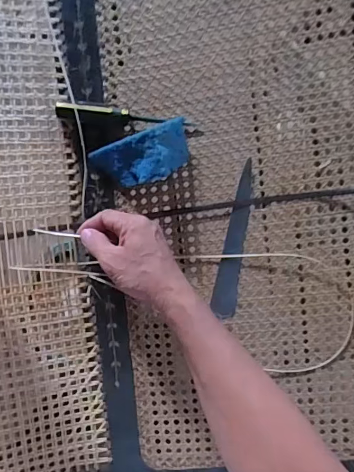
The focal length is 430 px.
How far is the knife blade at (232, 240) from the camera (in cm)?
49.5
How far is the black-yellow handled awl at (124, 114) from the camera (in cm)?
49.0
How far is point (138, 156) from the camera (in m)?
0.44
